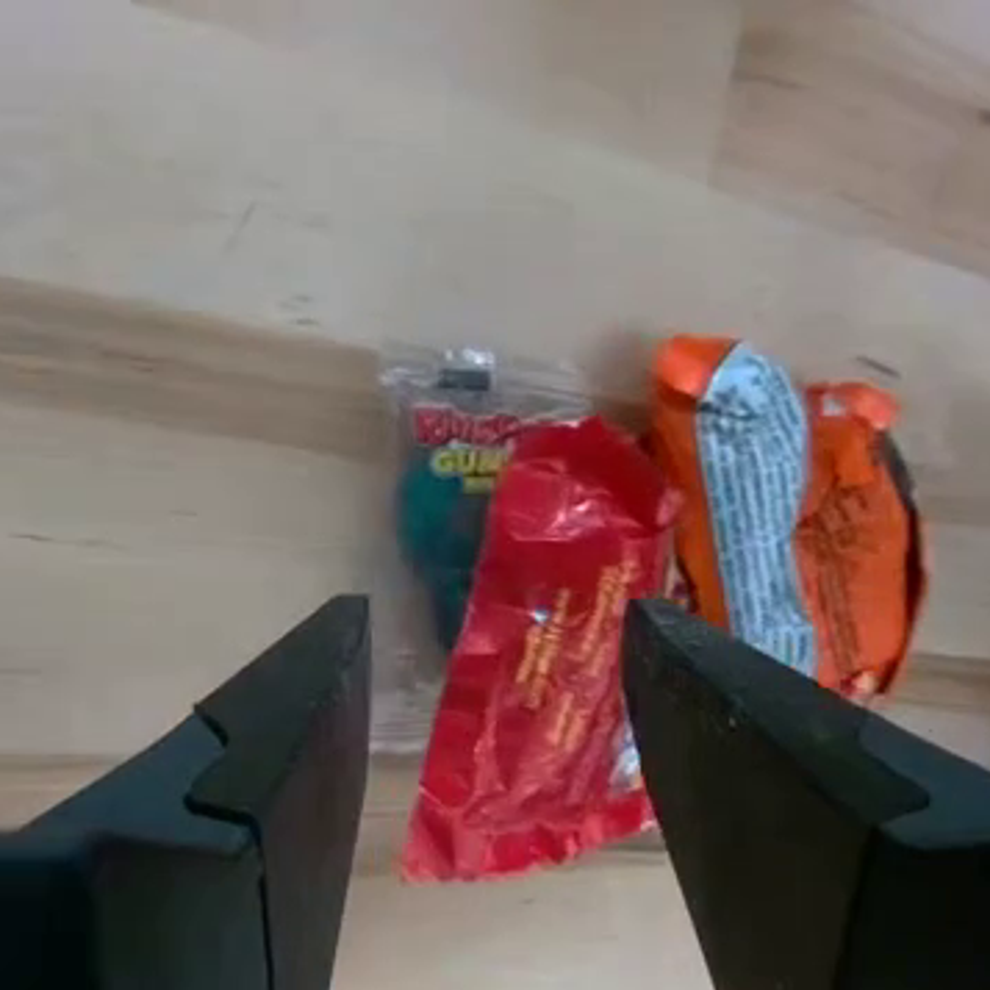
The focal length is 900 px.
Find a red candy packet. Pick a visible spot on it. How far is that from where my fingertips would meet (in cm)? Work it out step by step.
Where the fingertips would meet: pixel (523, 646), depth: about 10.9 cm
Red candy packet: pixel (531, 794), depth: about 15.1 cm
Forward = object depth - fingertip depth = 15.1 - 10.9 = 4.2 cm
Right of the fingertips: about 0.5 cm
Down from the fingertips: about 3.2 cm
Total distance = sqrt(forward^2 + right^2 + down^2) = sqrt(4.2^2 + 0.5^2 + 3.2^2) = 5.3 cm
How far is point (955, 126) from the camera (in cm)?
19.1
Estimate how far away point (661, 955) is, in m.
0.201
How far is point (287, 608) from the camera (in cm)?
15.9
